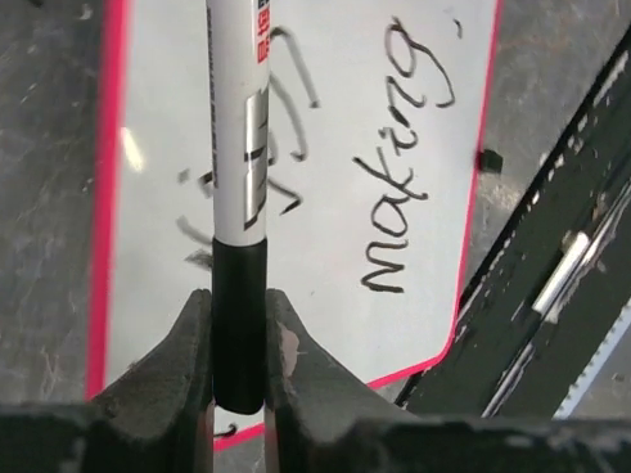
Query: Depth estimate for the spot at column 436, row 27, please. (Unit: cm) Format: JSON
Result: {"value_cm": 34.2}
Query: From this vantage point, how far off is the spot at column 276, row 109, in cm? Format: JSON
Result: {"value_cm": 24.9}
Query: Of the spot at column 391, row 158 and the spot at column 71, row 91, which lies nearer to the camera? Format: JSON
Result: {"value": "spot at column 391, row 158"}
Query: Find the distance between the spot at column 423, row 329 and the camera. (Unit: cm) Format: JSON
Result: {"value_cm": 39.1}
